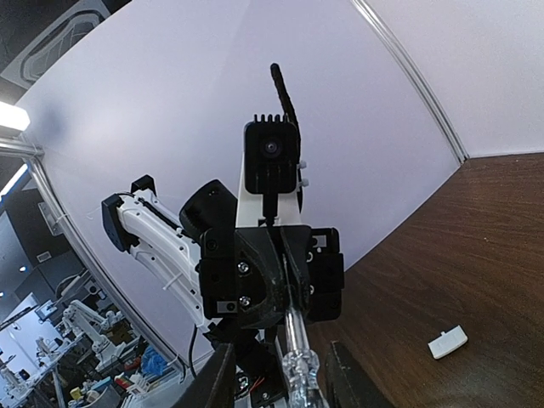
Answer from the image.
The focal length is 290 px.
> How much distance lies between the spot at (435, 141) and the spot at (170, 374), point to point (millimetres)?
1040 millimetres
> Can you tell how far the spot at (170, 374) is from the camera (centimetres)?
69.8 centimetres
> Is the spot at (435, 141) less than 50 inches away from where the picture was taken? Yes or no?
Yes
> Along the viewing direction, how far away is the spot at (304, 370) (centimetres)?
8.6 centimetres
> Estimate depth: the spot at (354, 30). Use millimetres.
706 millimetres
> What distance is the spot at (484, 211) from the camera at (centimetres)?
46.4 centimetres
